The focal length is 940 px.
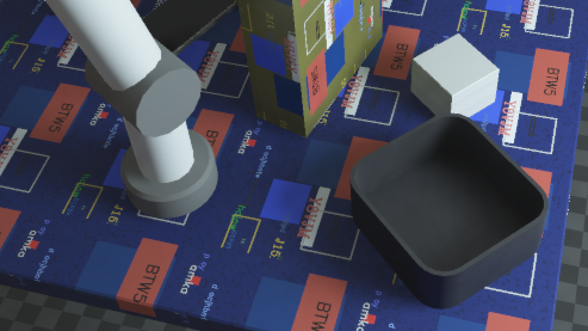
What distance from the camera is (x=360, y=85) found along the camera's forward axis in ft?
3.255

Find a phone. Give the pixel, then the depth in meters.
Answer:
[189, 13], 1.065 meters

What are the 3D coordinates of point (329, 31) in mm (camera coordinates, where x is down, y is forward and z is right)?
(-129, 900, 34)

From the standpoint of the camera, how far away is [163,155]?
859 mm

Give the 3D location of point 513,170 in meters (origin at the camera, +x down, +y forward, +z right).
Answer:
(0.004, 0.849, 0.199)

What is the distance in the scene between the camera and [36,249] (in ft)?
2.947

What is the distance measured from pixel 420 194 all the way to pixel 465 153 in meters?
0.064

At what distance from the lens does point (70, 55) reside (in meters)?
1.050

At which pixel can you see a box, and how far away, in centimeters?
(455, 78), 92.1 centimeters

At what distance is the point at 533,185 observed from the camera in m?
0.830

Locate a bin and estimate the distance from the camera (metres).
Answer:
(447,209), 0.886 metres

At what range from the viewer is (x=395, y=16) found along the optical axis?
41.38 inches

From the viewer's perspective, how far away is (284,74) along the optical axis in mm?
892

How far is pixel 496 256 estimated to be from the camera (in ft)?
2.637
